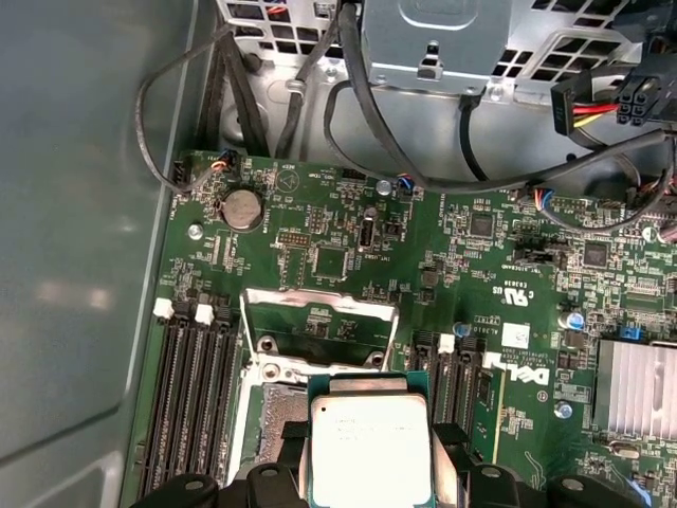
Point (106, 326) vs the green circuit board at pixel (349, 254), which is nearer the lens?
point (106, 326)

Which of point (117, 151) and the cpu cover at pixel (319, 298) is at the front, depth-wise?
point (117, 151)

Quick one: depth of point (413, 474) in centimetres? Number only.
12.4

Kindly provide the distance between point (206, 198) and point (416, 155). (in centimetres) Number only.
11.6

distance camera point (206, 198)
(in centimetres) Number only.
22.1

